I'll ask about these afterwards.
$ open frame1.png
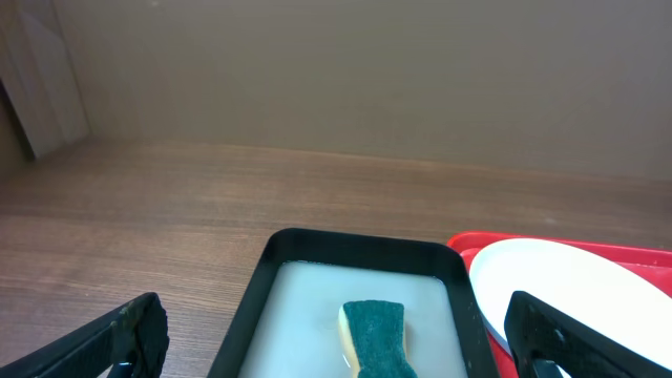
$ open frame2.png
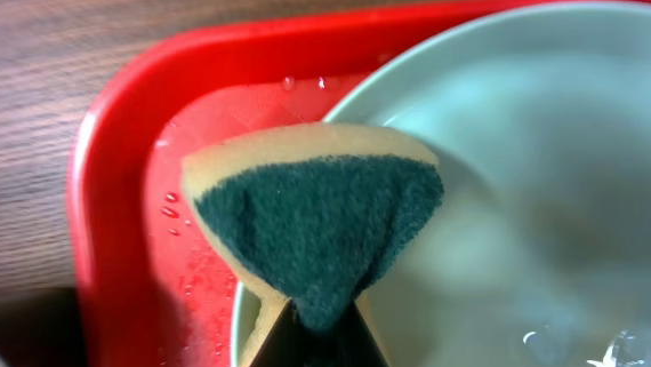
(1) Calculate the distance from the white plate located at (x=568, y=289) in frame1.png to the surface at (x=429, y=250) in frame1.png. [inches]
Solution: Close to 5.7 in.
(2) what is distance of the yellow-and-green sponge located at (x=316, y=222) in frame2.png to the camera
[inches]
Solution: Roughly 3.0 in.
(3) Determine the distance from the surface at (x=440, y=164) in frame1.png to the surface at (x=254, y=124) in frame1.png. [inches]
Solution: The distance is about 13.3 in.
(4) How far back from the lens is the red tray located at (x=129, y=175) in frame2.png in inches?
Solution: Looks like 4.5 in.
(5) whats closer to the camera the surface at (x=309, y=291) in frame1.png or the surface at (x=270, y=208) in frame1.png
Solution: The surface at (x=309, y=291) in frame1.png sits closer.
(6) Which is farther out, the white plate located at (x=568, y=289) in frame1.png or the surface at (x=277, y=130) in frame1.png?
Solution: Probably the surface at (x=277, y=130) in frame1.png.
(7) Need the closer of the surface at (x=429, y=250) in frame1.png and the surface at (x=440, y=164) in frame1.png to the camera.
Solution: The surface at (x=429, y=250) in frame1.png, I think.
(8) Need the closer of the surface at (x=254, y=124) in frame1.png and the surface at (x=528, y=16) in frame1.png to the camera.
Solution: The surface at (x=528, y=16) in frame1.png is nearer the lens.
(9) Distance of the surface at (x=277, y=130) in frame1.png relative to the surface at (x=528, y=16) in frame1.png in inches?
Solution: Best guess: 16.8 in.
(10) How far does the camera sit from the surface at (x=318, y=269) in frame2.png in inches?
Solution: 3.0 in from the camera.
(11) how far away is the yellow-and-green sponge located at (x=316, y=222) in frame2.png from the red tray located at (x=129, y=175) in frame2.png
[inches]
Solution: roughly 2.8 in
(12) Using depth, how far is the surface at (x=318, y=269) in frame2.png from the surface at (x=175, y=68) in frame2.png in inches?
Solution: It's about 2.8 in.
